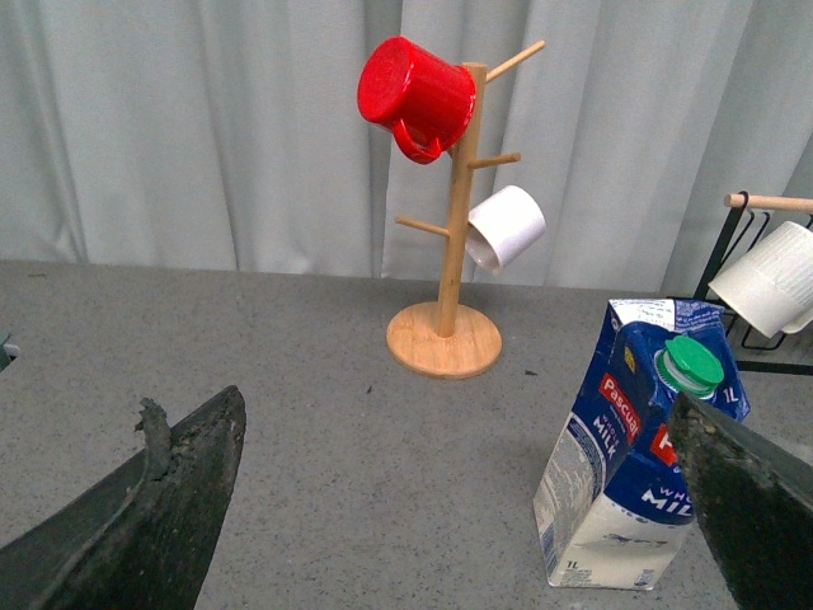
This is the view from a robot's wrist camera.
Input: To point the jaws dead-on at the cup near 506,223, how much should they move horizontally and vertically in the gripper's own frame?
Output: 3.5 inches right; 4.1 inches down
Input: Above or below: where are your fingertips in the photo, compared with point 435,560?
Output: Above
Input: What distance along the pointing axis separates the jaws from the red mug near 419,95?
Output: Approx. 12.7 inches
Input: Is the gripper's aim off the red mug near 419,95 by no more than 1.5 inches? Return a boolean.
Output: True
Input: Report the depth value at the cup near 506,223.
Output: Approx. 19.5 inches
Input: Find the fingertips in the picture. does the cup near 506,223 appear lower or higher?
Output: Higher
